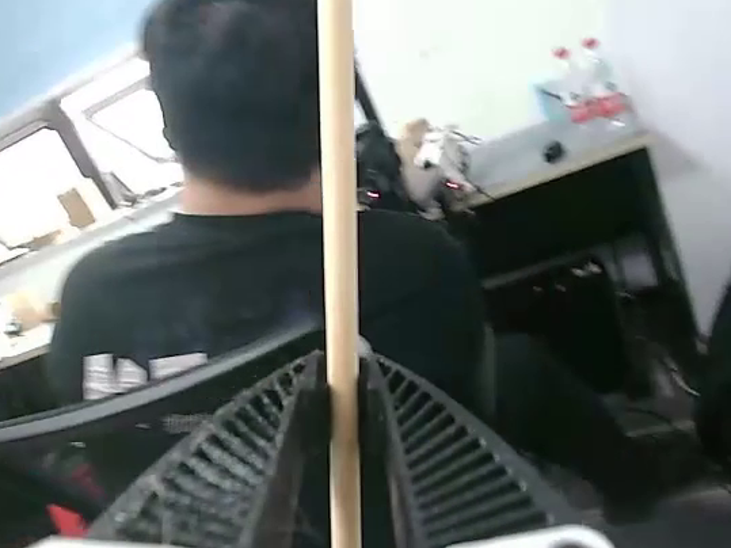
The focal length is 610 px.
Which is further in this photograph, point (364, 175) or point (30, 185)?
point (30, 185)

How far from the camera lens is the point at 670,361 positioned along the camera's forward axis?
3.397ft

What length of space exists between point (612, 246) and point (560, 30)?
14.78 inches

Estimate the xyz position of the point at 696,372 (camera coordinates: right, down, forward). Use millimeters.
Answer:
(536, 159, 994)

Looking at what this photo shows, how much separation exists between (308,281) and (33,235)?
163.1cm

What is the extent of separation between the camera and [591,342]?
105.7 cm

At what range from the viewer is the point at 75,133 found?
67.22 inches

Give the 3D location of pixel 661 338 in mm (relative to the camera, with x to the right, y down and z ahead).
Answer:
(512, 111, 1062)

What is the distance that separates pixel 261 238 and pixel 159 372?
141mm

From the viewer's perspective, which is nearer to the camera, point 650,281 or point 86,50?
point 650,281

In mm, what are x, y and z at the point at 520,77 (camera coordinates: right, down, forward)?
(281, -356, 1106)

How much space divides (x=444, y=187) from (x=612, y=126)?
0.929ft

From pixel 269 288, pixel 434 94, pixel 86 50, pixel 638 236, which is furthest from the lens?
pixel 86 50

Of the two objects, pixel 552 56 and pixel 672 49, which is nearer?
pixel 672 49

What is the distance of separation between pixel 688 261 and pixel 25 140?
169.9 cm

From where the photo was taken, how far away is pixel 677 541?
348 millimetres

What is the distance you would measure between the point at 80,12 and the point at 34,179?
0.483 meters

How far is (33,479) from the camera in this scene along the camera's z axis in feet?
1.853

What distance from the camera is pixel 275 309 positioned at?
515 mm

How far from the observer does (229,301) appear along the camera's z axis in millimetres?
521

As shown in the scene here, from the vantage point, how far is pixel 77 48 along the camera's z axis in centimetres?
171.1

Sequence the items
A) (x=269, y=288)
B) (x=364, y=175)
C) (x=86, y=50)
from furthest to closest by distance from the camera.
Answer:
(x=86, y=50) > (x=364, y=175) > (x=269, y=288)

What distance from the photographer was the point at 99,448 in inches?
20.11
